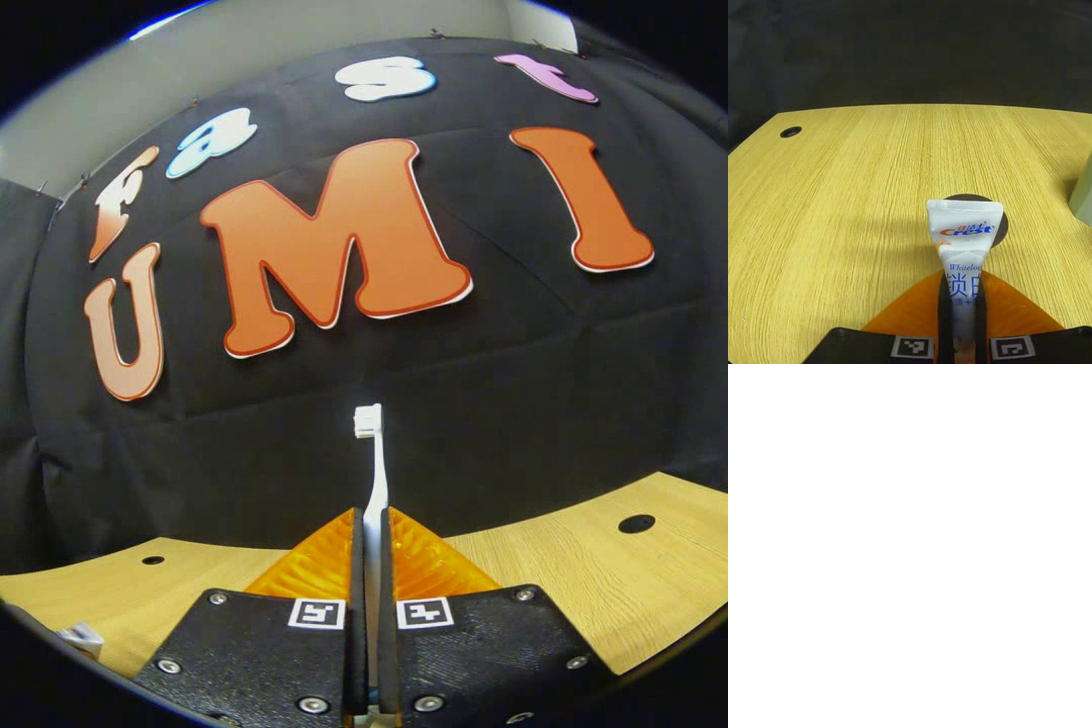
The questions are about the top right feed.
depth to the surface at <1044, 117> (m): 0.531
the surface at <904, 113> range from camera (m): 0.554
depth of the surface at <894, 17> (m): 0.423
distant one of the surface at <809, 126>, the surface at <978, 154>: surface at <809, 126>
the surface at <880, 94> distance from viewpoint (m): 0.610
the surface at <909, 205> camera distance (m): 0.314
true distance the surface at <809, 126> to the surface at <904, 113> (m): 0.241
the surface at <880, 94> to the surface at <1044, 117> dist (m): 0.456
